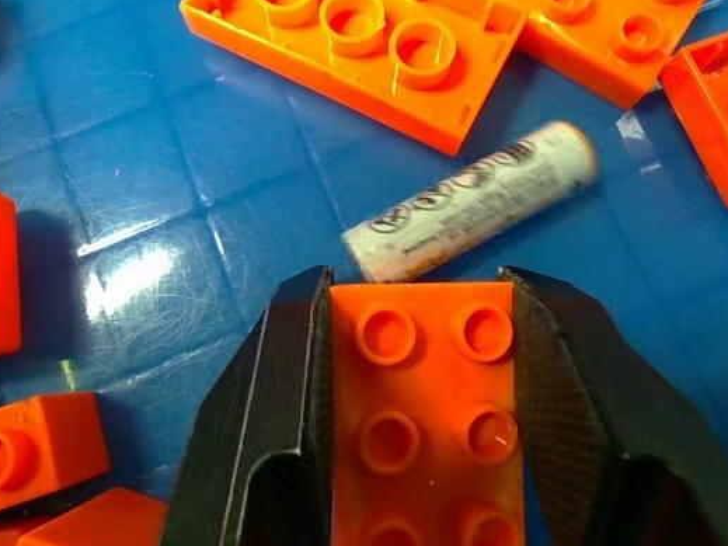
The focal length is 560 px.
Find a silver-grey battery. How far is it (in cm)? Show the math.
Position in the image: (549, 166)
Opposite edges: (360, 265), (590, 143)
Span in pixels = √((590 − 360)² + (265 − 143)²) = 260 px
Physical span ≈ 5.2 cm
Distance = focal length × physical span / span in pixels = 560 × 5.2 / 260 = 11.2 cm
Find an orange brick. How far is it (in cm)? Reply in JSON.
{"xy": [429, 508], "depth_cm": 8.3}
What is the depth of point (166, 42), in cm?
12.3
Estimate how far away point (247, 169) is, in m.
0.115
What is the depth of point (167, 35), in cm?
12.3
